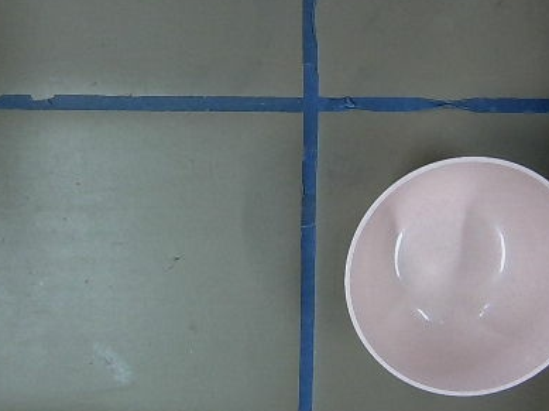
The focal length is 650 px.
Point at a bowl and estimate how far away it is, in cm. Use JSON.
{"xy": [470, 277], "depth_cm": 45.9}
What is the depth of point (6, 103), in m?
0.444
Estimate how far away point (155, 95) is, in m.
0.442
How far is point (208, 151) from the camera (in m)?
0.449
